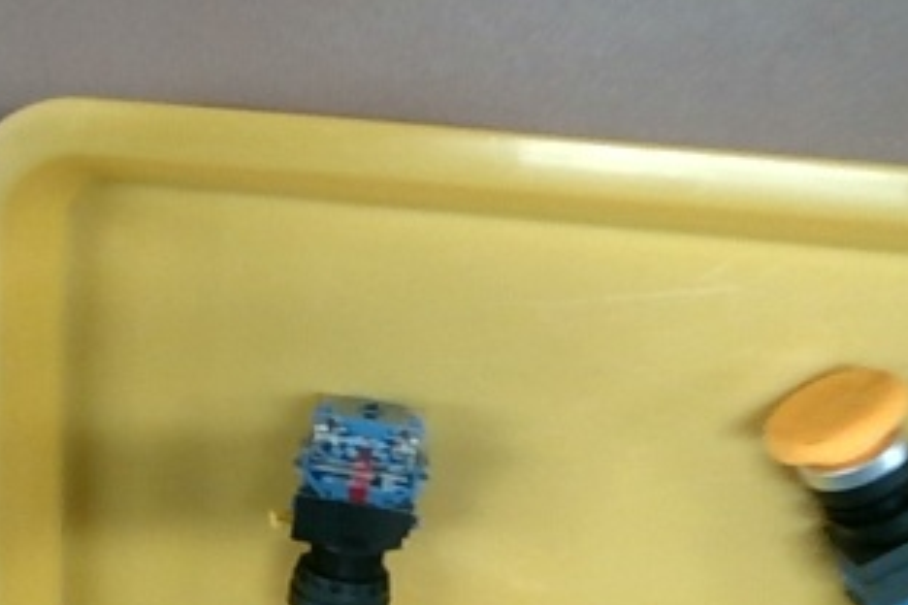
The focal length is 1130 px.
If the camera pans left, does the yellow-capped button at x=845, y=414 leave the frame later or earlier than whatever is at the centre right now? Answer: earlier
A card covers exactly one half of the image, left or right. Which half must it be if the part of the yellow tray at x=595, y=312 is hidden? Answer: right
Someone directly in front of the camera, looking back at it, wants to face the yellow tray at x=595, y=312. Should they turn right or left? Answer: left
